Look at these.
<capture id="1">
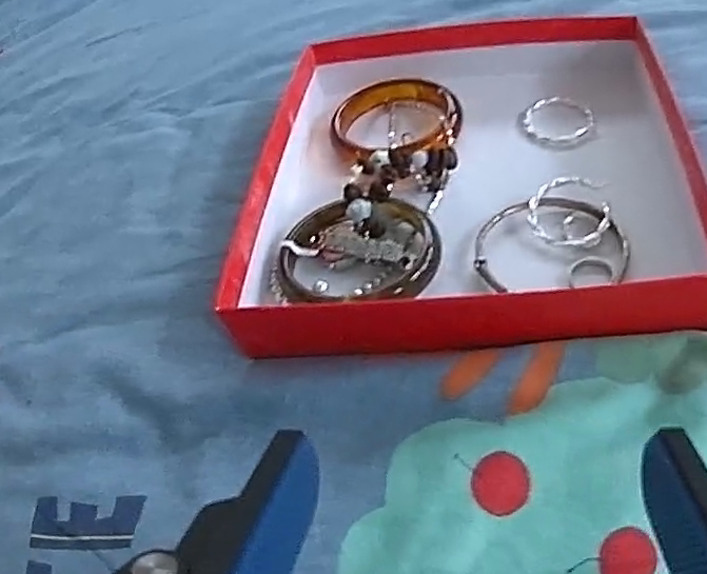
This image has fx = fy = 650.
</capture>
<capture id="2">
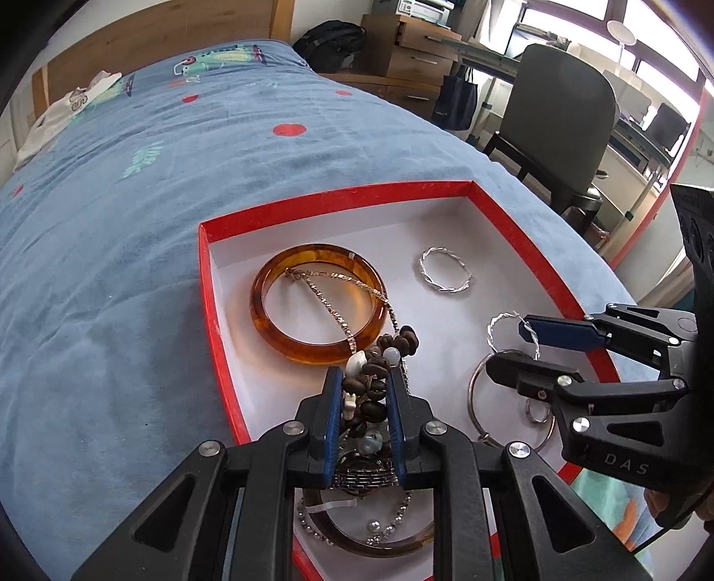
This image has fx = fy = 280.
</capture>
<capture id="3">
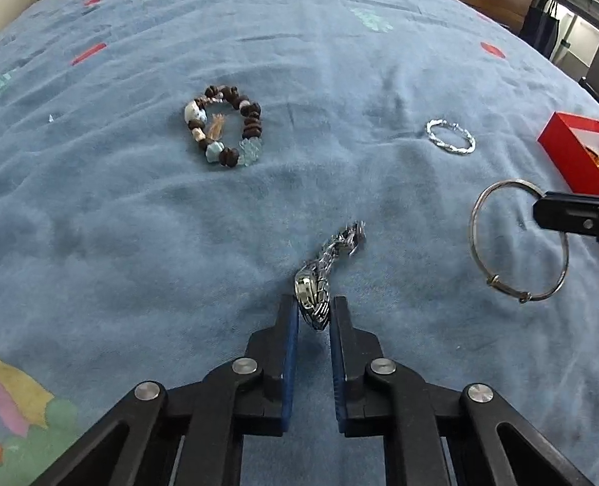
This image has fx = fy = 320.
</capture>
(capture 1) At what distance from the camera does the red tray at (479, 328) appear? Roughly 9.7 in from the viewpoint.
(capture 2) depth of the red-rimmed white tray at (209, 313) Maybe 4.2 in.
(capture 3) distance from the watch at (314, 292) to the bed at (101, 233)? Estimated: 4.4 in.
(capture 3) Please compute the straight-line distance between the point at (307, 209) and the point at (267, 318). Somewhere around 2.3 in.
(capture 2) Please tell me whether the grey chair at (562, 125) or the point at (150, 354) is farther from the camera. It would be the grey chair at (562, 125).
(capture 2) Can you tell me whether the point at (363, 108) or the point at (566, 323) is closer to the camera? I'd say the point at (566, 323).
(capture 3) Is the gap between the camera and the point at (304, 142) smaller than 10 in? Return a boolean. true
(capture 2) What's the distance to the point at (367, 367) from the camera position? Estimated at 4.5 in.
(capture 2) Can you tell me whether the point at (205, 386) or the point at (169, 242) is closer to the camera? The point at (205, 386), by the look of it.
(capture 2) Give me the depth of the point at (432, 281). Somewhere near 7.0 in.
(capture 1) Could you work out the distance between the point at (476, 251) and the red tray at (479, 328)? Just about 2.2 in.
